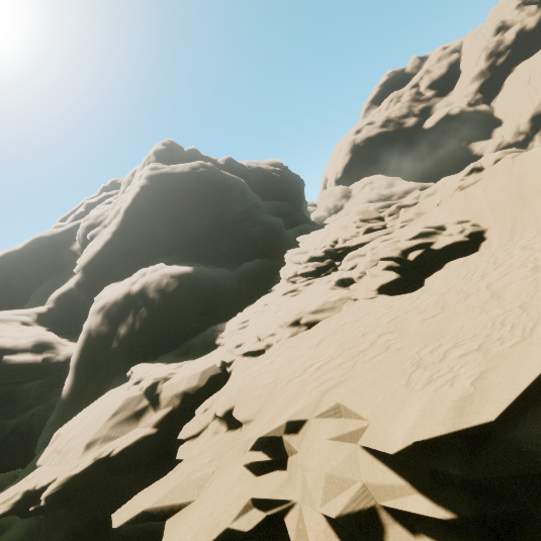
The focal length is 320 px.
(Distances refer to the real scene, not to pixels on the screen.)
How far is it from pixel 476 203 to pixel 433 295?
22.8 ft

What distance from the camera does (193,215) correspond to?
37945 mm

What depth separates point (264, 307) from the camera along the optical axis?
20.1 m

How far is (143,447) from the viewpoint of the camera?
13960mm

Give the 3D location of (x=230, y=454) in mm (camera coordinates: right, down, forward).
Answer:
(-720, 3289, 5748)

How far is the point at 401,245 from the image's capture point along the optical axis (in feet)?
40.6

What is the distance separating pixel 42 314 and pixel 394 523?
124 feet

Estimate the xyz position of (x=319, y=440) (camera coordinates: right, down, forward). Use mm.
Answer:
(548, 1913, 3607)

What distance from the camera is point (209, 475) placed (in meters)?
5.28

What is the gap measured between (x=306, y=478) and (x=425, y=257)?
10631 millimetres

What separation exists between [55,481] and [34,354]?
41.0ft

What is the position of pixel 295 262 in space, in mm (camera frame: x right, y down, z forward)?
(1782, -562, 22670)

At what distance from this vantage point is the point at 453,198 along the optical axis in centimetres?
1458

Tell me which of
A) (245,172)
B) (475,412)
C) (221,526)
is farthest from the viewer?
(245,172)

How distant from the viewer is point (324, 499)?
2817 mm

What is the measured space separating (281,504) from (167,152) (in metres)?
55.6

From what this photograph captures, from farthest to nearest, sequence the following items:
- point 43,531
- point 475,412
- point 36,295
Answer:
point 36,295 > point 43,531 > point 475,412

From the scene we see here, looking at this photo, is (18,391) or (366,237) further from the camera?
(18,391)

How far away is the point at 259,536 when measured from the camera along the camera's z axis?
3773 mm

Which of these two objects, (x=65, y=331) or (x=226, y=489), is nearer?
(x=226, y=489)

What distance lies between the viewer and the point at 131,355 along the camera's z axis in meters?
21.9

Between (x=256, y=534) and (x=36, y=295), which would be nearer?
(x=256, y=534)

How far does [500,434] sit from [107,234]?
39.0 meters
